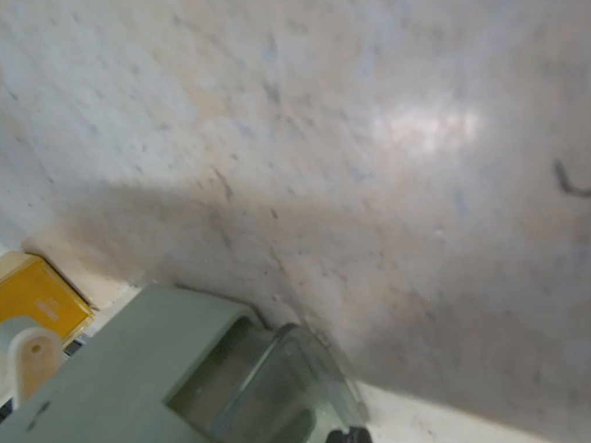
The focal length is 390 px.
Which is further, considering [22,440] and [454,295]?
[22,440]

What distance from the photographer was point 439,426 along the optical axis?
0.310 feet

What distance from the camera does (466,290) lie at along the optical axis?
0.191 ft

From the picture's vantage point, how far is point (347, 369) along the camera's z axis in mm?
100

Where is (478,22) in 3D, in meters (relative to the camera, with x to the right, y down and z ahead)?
(0.018, -0.018, 0.035)

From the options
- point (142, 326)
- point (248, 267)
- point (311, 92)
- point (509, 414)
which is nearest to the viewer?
point (311, 92)

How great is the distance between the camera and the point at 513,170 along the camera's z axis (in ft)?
0.137

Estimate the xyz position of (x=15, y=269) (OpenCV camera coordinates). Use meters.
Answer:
(-0.143, 0.023, 0.226)

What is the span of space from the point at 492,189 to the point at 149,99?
6.1 centimetres

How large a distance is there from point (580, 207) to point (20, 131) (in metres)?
0.142

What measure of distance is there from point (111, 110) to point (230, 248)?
0.120ft

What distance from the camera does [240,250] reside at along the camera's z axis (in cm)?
9.3

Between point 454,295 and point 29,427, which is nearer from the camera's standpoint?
point 454,295

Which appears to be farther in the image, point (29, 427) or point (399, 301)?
point (29, 427)

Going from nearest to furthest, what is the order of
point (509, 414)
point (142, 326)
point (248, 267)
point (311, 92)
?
point (311, 92) < point (509, 414) < point (248, 267) < point (142, 326)

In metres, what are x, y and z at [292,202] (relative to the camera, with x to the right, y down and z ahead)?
(0.000, -0.003, 0.069)

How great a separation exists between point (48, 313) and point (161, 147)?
191mm

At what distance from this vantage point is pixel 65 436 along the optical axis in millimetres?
100

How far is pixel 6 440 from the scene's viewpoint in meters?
0.109

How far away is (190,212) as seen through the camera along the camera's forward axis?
0.095m

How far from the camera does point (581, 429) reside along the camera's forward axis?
0.063m

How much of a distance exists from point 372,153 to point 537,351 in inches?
1.57

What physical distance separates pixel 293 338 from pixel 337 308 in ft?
0.069
